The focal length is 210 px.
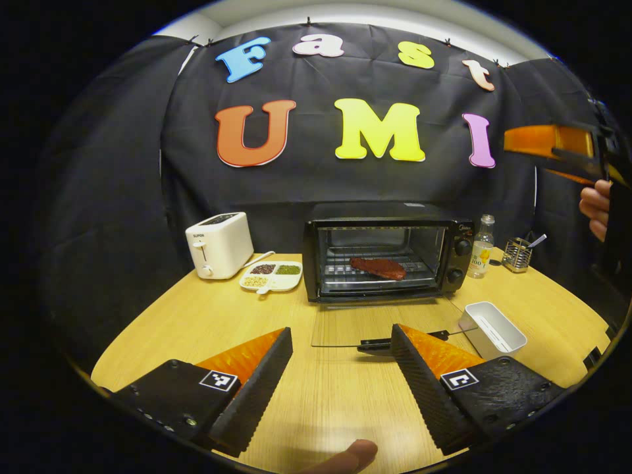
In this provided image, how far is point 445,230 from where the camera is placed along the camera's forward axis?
348 mm

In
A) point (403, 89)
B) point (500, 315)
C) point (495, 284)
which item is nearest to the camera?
point (500, 315)

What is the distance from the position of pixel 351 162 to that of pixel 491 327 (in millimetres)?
706

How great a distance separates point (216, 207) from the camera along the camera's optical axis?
75.1cm

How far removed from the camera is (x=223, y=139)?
0.67m

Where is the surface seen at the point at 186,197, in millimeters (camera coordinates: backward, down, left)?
(-740, -183, 541)

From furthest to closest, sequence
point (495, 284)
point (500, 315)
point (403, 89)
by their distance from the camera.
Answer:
point (403, 89)
point (495, 284)
point (500, 315)

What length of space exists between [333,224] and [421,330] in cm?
26.9

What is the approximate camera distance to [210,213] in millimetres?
761

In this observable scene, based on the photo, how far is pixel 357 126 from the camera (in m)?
0.67

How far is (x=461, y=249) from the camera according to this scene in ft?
1.10

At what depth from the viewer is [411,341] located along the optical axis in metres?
0.10

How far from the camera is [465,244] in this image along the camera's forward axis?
332 mm

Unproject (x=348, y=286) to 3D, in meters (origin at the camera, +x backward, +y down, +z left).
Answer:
(-0.421, 0.117, -0.066)

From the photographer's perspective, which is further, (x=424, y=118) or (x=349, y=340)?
(x=424, y=118)

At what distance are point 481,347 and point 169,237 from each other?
1028mm

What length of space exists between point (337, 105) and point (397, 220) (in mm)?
605

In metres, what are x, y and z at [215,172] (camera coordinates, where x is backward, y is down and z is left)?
(-0.710, -0.277, 0.392)

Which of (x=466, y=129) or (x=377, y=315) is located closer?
(x=377, y=315)

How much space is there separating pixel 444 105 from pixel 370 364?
1010 millimetres

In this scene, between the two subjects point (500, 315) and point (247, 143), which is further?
point (247, 143)

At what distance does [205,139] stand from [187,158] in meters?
0.11

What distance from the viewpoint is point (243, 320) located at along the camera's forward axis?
37.1cm
